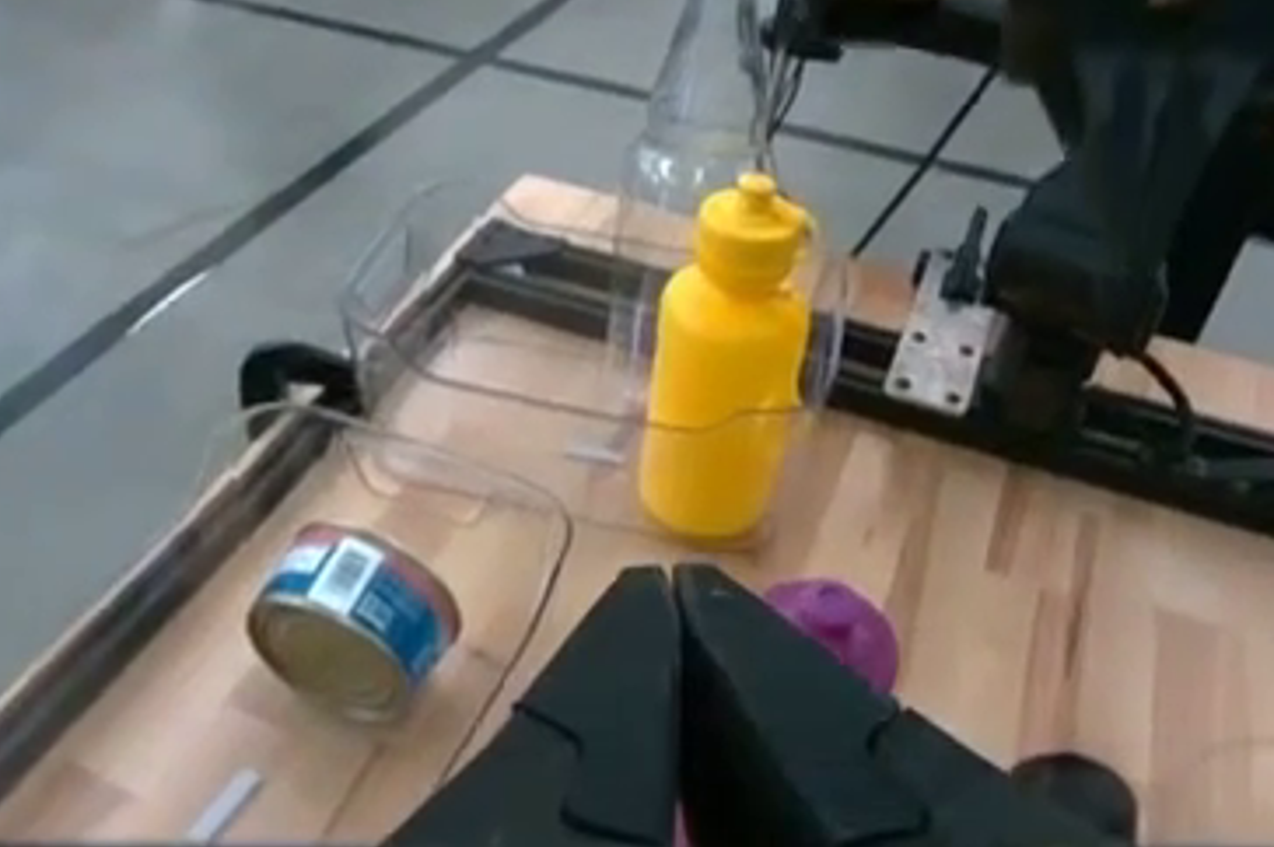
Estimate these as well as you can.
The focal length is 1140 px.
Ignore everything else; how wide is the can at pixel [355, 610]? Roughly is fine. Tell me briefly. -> About 8cm across.
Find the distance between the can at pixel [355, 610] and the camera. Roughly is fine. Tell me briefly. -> Depth: 45cm.
